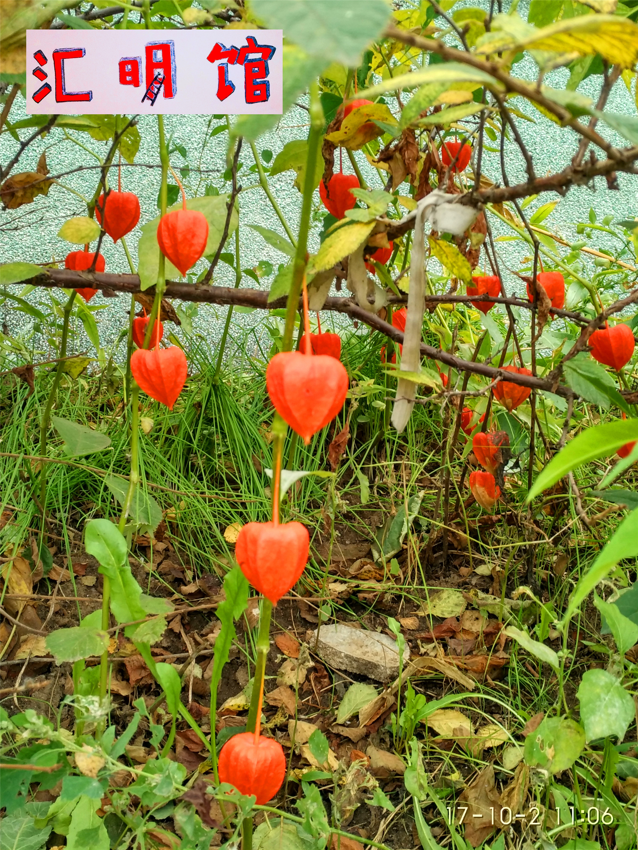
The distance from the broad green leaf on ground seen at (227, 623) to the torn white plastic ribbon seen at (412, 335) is 10.1 inches.
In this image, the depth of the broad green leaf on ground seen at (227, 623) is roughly 33.1 inches.
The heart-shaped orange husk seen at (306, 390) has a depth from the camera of 24.9 inches.
